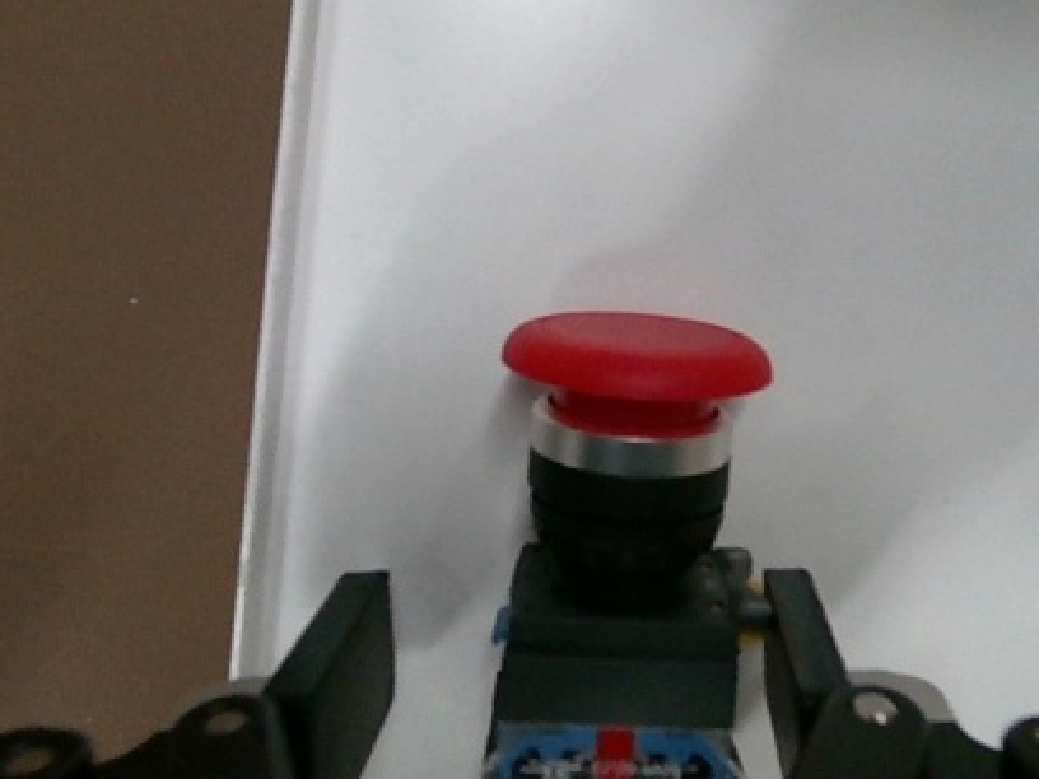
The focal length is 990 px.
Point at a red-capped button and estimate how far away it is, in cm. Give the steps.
Pixel: (627, 375)
Edge pixels: (504, 363), (765, 385)
Apparent span = √((765 − 504)² + (385 − 363)²) = 262 px
Actual span ≈ 3.6 cm
Distance from the camera = focal length × actual span ÷ apparent span = 990 × 3.6 ÷ 262 = 13.6 cm
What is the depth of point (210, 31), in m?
0.291
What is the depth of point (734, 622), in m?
0.136
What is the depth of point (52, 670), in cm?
30.1
